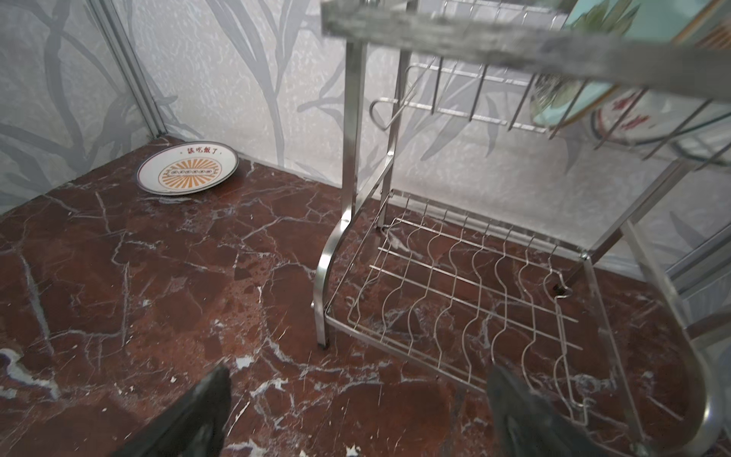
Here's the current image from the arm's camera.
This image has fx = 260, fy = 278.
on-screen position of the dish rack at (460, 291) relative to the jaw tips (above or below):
above
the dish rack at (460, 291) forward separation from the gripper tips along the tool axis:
26.8 centimetres
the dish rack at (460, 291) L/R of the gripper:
right
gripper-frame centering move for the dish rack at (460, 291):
right by 16.5 centimetres / down by 17.9 centimetres
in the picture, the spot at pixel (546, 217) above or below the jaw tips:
above
